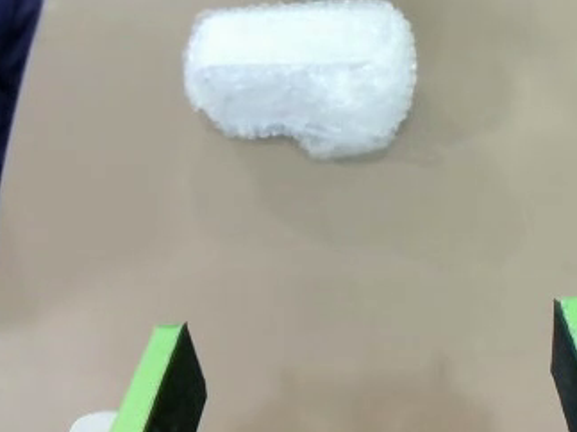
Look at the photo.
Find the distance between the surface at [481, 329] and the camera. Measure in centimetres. about 41.7 cm
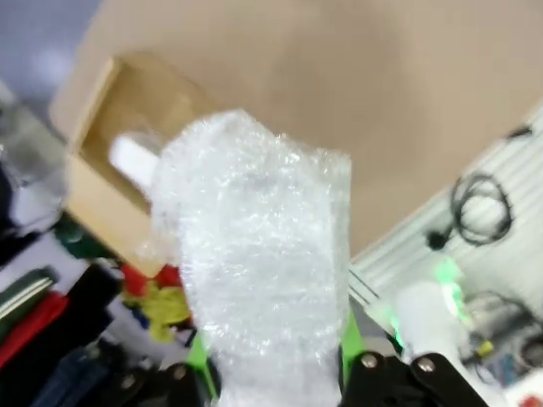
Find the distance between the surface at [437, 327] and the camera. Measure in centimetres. about 61.4 cm
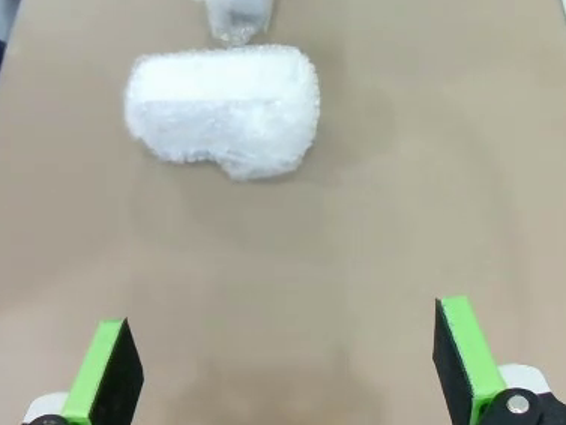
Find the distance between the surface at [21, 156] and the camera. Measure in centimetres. about 49.0 cm
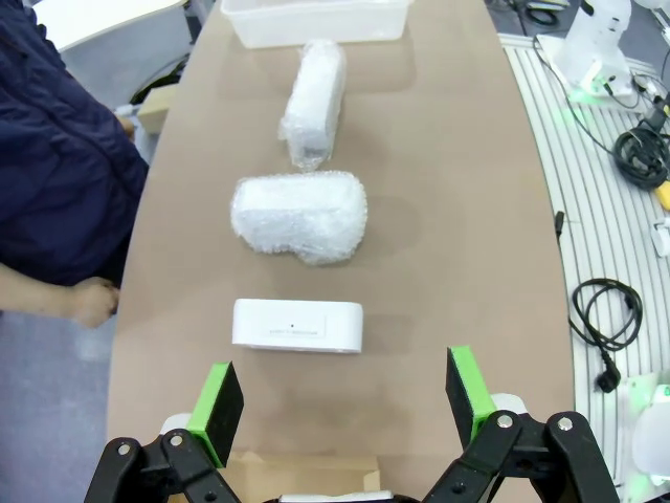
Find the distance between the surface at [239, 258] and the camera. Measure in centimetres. about 47.9 cm
